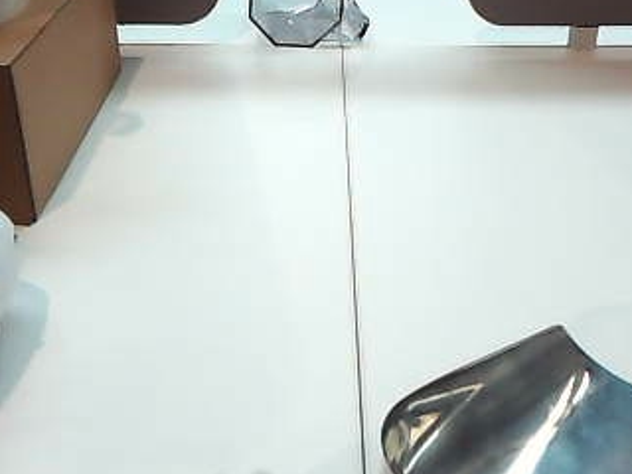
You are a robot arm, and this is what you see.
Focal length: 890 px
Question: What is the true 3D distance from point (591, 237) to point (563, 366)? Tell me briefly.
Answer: Somewhere around 0.140 metres.

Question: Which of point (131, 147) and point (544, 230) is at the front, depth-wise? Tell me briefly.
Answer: Point (544, 230) is the nearer one.

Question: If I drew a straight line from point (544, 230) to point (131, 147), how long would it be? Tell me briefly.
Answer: I'd say 0.266 metres.

